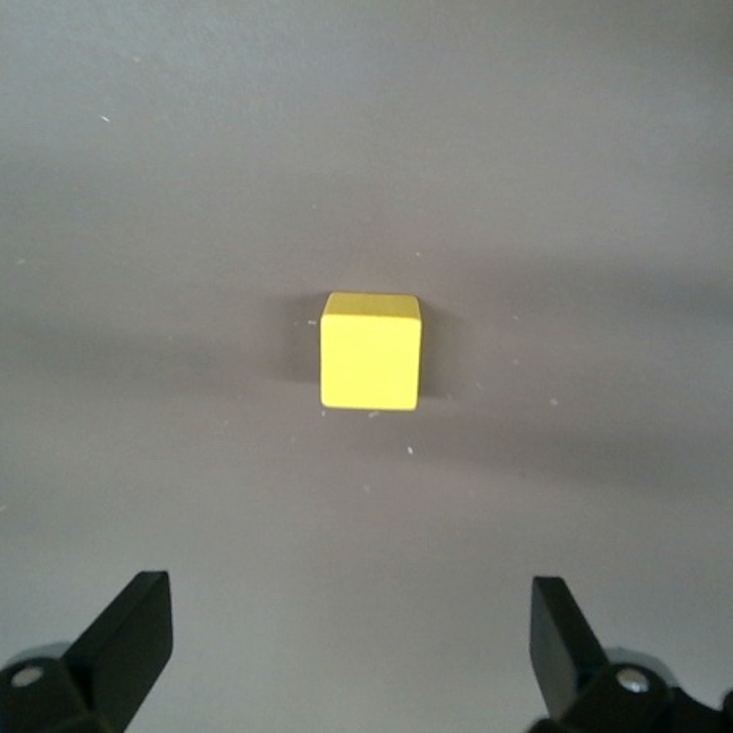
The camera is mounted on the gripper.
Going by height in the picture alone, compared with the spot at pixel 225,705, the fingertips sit higher.
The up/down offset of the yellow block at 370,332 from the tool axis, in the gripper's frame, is 6.0 cm up.
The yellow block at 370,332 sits 16.5 cm from the gripper's fingertips.
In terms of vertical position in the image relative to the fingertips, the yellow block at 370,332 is further up.
